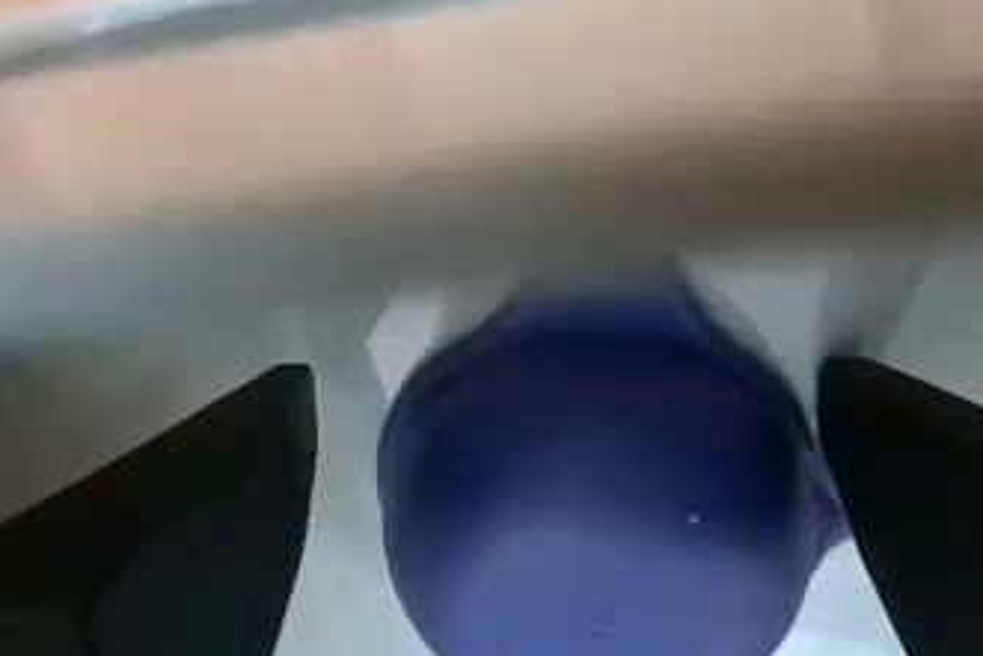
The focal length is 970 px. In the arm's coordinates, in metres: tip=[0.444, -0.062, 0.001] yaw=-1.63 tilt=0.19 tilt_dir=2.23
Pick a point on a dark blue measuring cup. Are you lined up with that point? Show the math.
Dark blue measuring cup: pixel (598, 509)
Spot straight below the gripper: (569, 402)
Gap right in the image ≈ 0.004 m
Gap up in the image ≈ 0.002 m
Image right, in the arm's axes = (cos(yaw), sin(yaw)) = (cos(-1.63), sin(-1.63)) = (-0.059, -0.998)
Image up, in the arm's axes = (-sin(yaw), cos(yaw)) = (0.998, -0.059)
Move = gap right · image right + gap up · image up = 0.004 · (-0.059, -0.998) + 0.002 · (0.998, -0.059) = (0.002, -0.004) m
Goal = tip + move = (0.444, -0.062) + (0.002, -0.004) = (0.446, -0.066) m
Distance to move = √(0.002² + (-0.004)²) = 0.004 m
Lined up (within 0.02 m)? 0.004 < 0.02, so yes
